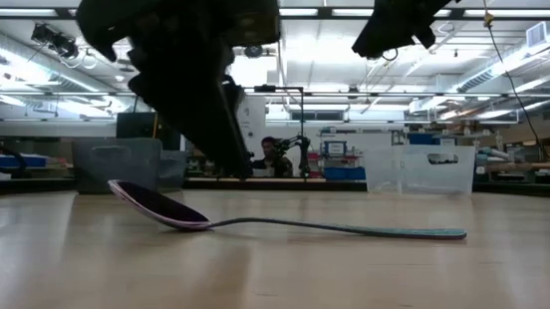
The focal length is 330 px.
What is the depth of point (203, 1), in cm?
16.0
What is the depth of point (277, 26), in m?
0.24
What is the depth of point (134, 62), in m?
0.21
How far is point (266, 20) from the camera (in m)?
0.24
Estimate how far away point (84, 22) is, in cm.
14.1
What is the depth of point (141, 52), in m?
0.21
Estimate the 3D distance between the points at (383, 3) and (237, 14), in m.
0.26
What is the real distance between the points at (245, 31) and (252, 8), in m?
0.03
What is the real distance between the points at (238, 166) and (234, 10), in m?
0.11
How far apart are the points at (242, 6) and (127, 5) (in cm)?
9.3
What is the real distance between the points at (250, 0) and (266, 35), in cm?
3.9
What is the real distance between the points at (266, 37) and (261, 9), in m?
0.04
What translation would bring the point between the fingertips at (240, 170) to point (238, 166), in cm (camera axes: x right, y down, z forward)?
0.2, -0.5, -2.5
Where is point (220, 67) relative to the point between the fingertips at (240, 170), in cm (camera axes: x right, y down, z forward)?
-0.9, -6.6, -2.4
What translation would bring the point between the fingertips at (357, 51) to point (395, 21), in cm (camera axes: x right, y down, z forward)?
3.4, -2.1, -6.3
